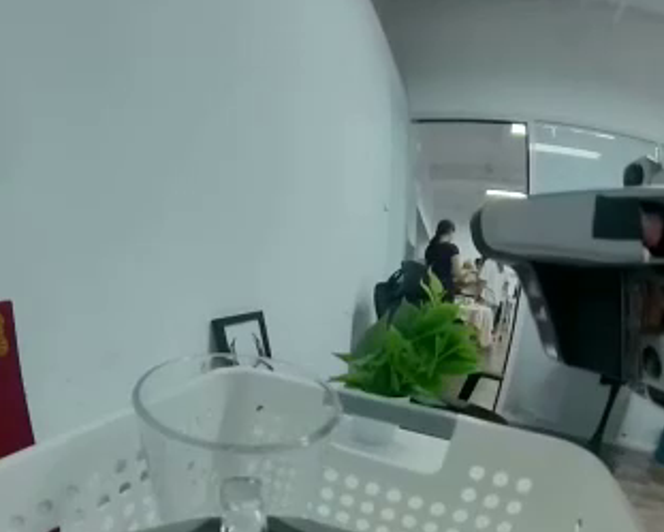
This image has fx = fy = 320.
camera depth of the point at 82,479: 10cm
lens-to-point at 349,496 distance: 19cm
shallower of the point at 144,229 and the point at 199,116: the point at 144,229
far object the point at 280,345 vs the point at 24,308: the point at 280,345
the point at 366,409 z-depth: 20cm
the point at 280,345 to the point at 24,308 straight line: 58cm
